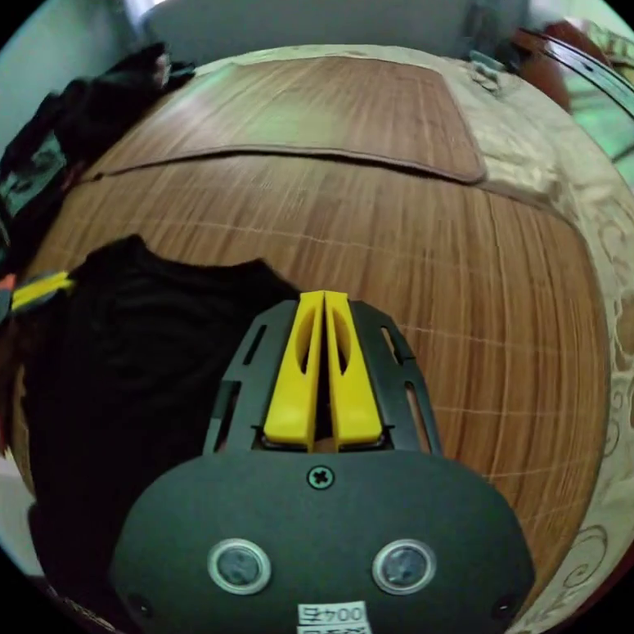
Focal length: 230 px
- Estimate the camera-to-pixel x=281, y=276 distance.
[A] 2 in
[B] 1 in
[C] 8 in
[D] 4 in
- C
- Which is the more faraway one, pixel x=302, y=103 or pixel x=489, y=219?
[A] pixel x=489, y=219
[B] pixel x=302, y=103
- B
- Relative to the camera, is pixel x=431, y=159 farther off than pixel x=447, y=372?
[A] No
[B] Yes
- B
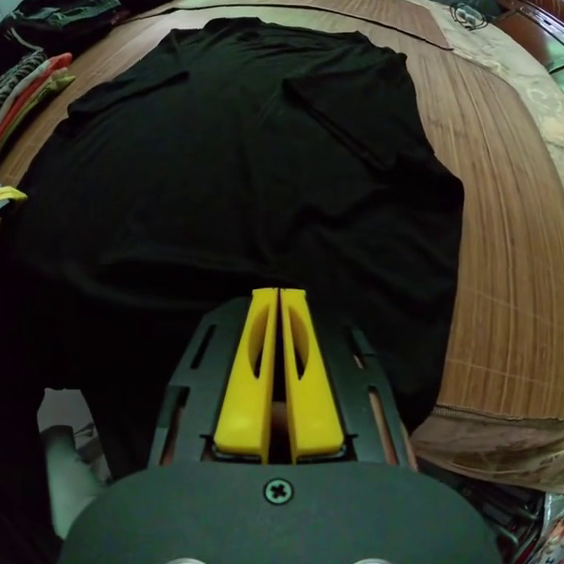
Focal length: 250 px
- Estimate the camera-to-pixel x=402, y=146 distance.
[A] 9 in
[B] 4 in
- A
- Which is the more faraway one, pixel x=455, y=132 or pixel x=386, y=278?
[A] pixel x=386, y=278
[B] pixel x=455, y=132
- B
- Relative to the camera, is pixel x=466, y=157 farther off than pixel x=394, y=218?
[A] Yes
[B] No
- A
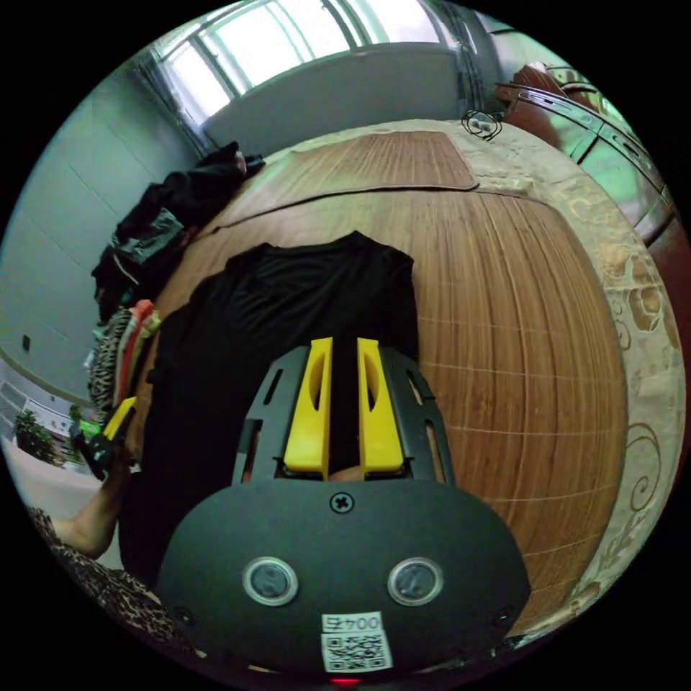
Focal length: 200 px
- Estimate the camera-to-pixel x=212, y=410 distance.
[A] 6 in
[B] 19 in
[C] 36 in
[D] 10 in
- D
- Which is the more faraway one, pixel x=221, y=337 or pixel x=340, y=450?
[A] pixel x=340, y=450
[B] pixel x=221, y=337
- B
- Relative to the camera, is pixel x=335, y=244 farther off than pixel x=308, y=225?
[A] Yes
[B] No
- B
